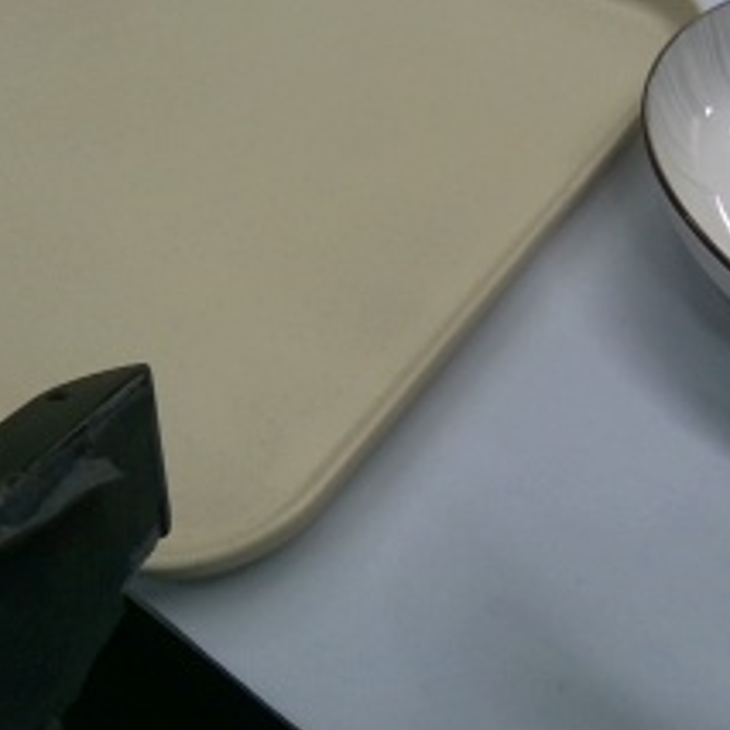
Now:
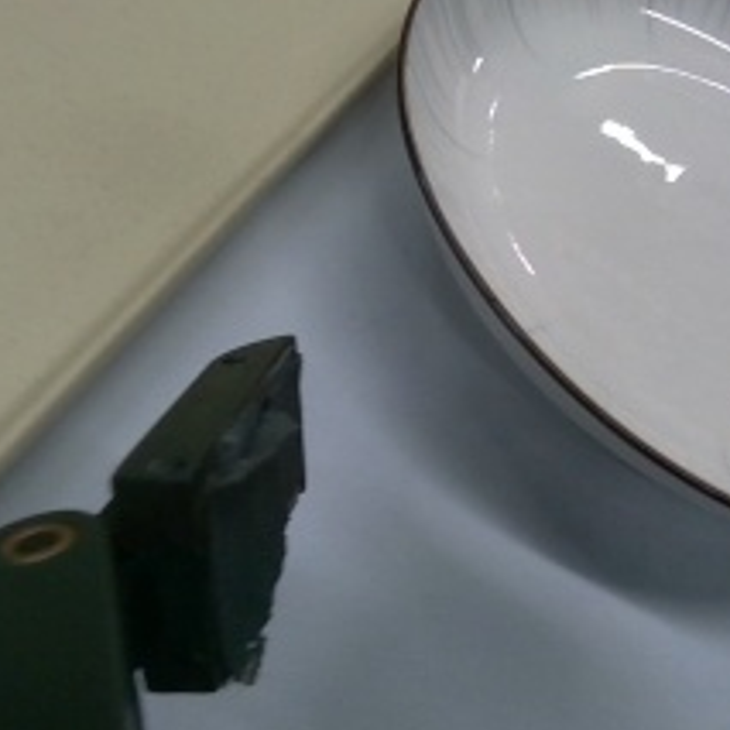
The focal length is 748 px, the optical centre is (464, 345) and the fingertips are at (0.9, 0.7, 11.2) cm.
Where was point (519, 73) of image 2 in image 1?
out of view
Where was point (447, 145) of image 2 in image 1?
[690, 187]
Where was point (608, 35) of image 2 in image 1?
out of view
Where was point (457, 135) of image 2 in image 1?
[698, 179]
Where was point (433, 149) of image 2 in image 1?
[682, 187]
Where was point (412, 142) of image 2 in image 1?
[666, 181]
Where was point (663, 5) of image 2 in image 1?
out of view
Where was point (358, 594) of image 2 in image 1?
[651, 530]
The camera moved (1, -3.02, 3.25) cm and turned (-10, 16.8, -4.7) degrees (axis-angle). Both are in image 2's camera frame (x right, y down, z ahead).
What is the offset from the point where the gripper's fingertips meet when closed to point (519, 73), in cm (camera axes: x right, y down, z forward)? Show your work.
In image 1: out of view, so can't triangulate
Depth ≈ 19.6 cm
Right of the camera = (x - centre x) × depth / focal length = (519 - 464) × 19.6 / 748 = 1.4 cm
Down from the camera = (y - centre y) × depth / focal length = (73 - 345) × 19.6 / 748 = -7.1 cm
From the fingertips = (right, down, depth) - fingertips = (1.4, -7.1, 19.6) - (0.9, 0.7, 11.2) = (0.5, -7.8, 8.4) cm
Between the fingers? no
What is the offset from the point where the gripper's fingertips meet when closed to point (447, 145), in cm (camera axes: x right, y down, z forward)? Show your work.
In image 1: (690, 187)
Lens distortion: small
Without the rotation = (690, 187) rotated by (10, -16.8, 4.7) degrees = (487, 65)
Disparity in y = 65 - 145 = -80 px
Pixels from centre = 65 - 345 = -280 px
Depth = (focal length × move down - pixels from centre × move ahead) / disparity = (748 × (-3.02) - (-280) × 3.25) / (-80) = (-2258.96 - (-910)) / (-80) = -1348.96 / (-80) = 16.9 cm
Right of the camera = (x - centre x) × depth / focal length = (447 - 464) × 16.9 / 748 = -0.4 cm
Down from the camera = (y - centre y) × depth / focal length = (145 - 345) × 16.9 / 748 = -4.5 cm
From the fingertips = (right, down, depth) - fingertips = (-0.4, -4.5, 16.9) - (0.9, 0.7, 11.2) = (-1.3, -5.2, 5.7) cm
Between the fingers? no
